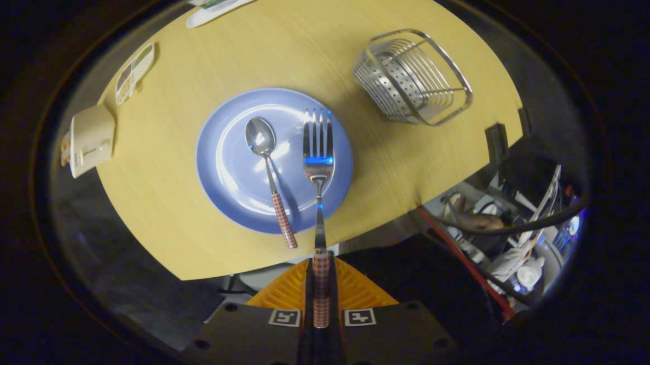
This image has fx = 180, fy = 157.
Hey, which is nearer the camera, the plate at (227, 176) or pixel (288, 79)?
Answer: Pixel (288, 79) is nearer.
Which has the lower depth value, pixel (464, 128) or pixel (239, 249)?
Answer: Pretty sure it's pixel (464, 128).
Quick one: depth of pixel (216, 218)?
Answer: About 0.253 meters.
